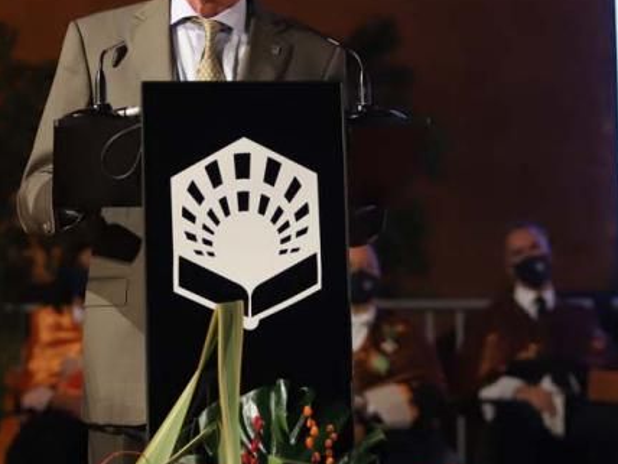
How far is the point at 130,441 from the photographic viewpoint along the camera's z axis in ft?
21.8

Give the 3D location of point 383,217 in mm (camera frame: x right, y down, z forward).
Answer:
(105, -20, 6380)

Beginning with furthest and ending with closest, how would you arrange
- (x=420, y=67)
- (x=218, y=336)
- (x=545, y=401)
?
(x=420, y=67)
(x=545, y=401)
(x=218, y=336)

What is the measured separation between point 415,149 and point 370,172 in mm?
110

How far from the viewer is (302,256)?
6.00 meters

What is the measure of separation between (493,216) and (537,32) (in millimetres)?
750

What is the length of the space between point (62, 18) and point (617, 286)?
8.91 feet

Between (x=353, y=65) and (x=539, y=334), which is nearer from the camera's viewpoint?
(x=353, y=65)

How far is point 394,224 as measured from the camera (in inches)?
618

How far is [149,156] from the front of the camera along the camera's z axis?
5.96 metres

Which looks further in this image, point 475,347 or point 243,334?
point 475,347

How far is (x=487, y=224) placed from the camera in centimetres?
1796

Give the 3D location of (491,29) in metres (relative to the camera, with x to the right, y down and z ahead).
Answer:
(0.72, -0.80, 17.85)

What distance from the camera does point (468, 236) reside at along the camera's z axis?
59.0 feet

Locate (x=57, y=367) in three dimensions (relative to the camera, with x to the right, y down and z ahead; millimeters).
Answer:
(-770, 415, 13765)

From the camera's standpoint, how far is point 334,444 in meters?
5.98

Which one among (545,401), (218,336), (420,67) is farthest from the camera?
(420,67)

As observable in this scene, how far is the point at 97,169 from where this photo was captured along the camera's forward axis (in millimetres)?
6051

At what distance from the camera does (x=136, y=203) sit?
20.1ft

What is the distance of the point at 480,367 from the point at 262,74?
6.99m

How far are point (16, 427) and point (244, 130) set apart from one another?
8.59 meters

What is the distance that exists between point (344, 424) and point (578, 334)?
7.72 m

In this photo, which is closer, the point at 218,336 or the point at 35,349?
the point at 218,336
